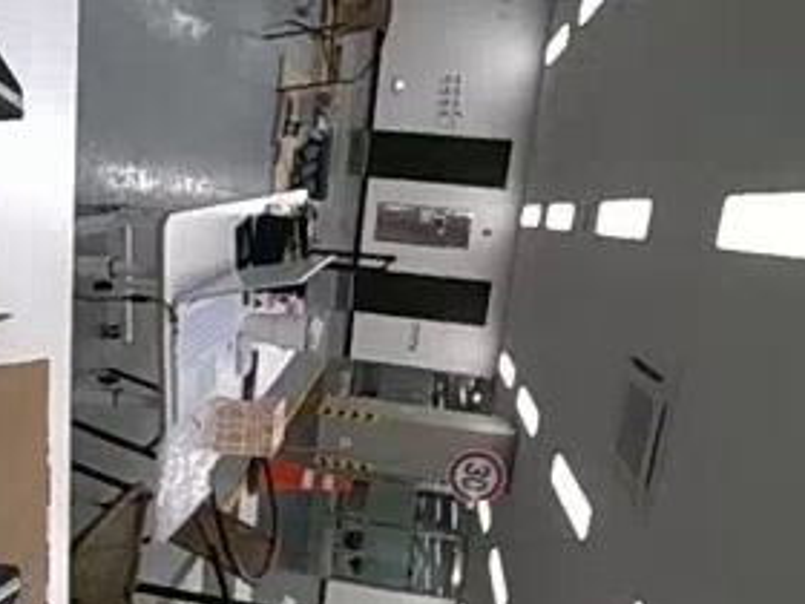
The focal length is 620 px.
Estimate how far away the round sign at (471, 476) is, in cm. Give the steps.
Actual size ≈ 42.9 cm
Opposite edges: (449, 476), (504, 476)
Apparent size = 504 - 449 = 55 px
Distance from the camera = focal length · actual size / apparent size = 620 · 42.9 / 55 = 483.6 cm
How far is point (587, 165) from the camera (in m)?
6.369
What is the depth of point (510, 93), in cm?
964.3
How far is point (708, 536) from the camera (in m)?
3.114
